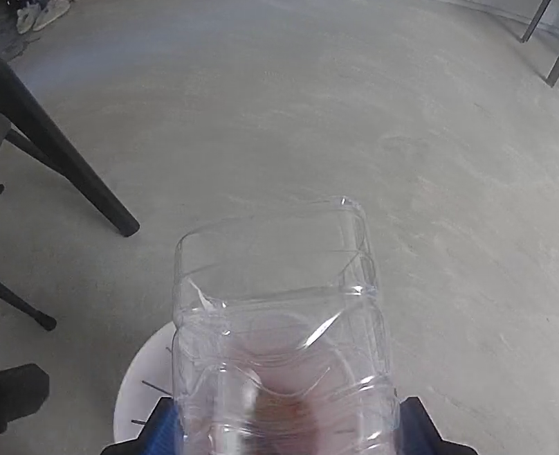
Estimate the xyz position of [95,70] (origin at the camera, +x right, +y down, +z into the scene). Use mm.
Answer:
(-747, -671, 1576)

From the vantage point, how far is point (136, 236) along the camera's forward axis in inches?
44.62

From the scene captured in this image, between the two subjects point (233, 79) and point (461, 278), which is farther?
point (233, 79)

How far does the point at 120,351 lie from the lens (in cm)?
97.0

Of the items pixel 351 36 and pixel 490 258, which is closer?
pixel 490 258

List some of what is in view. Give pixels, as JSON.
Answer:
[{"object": "clear bottle", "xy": [290, 439]}]

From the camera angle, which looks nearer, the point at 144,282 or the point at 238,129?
the point at 144,282

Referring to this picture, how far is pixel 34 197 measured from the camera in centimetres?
126.2

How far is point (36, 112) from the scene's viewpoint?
69.9 cm

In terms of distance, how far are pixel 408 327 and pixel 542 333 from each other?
1.197 ft

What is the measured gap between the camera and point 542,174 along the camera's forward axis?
1.161m

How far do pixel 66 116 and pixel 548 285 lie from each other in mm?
1691

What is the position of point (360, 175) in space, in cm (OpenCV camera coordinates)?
(22.5, -14.8, 118.1)

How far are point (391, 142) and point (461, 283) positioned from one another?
476 mm

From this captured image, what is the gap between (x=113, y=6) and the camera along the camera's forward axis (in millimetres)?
1868

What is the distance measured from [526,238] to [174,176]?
101.7 cm

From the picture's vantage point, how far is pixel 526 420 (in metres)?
0.807

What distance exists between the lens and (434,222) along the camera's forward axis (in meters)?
1.088
